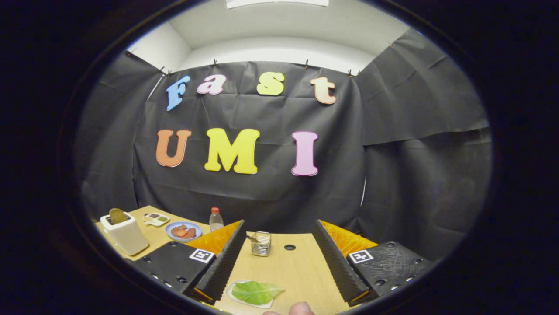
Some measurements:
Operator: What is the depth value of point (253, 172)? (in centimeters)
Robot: 85 centimeters
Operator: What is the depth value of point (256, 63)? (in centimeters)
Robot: 88 centimeters
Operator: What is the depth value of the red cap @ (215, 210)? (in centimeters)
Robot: 50 centimeters
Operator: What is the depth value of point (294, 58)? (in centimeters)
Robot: 91 centimeters
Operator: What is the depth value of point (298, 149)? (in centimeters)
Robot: 87 centimeters
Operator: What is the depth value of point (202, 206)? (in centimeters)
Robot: 79 centimeters
